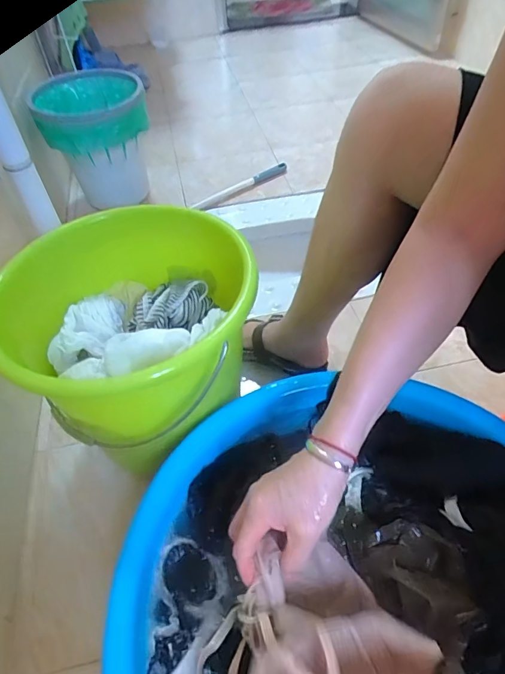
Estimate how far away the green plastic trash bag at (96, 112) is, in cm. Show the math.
Edges: (28, 108), (147, 108)
Physical size ~ 28.5 cm
Size in pixels = 147 - 28 = 119 px
Focal length ~ 410 px
Depth = focal length * physical size / size in pixels = 410 * 28.5 / 119 = 98.2 cm
